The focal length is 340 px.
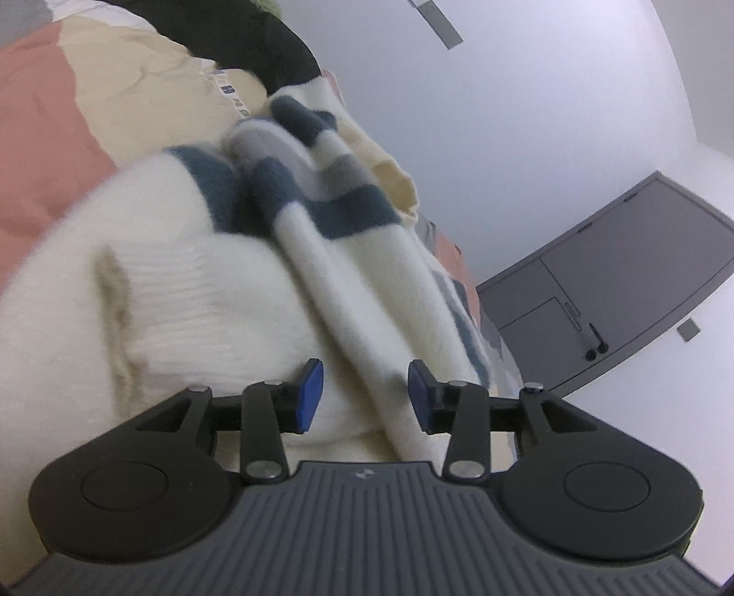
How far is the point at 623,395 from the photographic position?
1.056m

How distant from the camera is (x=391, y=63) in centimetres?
125.6

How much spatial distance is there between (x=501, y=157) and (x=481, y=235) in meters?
0.425

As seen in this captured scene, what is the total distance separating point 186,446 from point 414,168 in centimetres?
160.1

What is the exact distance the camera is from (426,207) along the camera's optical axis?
1624mm

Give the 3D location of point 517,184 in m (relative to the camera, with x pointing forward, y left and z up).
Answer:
(1.519, -0.739, 0.516)

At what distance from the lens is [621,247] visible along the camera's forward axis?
140.0 centimetres

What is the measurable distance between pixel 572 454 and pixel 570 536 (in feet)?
0.077

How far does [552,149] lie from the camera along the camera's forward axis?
1402 mm

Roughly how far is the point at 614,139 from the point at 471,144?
32.59 inches

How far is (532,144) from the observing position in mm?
1402

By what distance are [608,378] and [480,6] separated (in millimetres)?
1708

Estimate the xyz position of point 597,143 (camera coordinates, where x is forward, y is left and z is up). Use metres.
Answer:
(1.347, -1.176, 0.744)

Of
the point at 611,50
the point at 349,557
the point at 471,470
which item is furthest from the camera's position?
the point at 611,50

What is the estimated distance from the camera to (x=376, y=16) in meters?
1.131

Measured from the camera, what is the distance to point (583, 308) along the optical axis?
4.490ft

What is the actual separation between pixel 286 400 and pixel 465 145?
1.588 m

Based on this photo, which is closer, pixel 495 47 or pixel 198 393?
pixel 198 393

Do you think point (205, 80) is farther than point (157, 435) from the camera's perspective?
Yes

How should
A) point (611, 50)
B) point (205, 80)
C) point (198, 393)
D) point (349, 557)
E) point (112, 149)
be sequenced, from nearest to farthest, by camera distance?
point (349, 557)
point (198, 393)
point (112, 149)
point (205, 80)
point (611, 50)

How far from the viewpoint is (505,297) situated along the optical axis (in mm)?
1761

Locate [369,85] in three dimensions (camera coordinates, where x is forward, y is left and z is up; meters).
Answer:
(1.318, -0.009, 0.895)

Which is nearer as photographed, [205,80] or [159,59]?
[159,59]
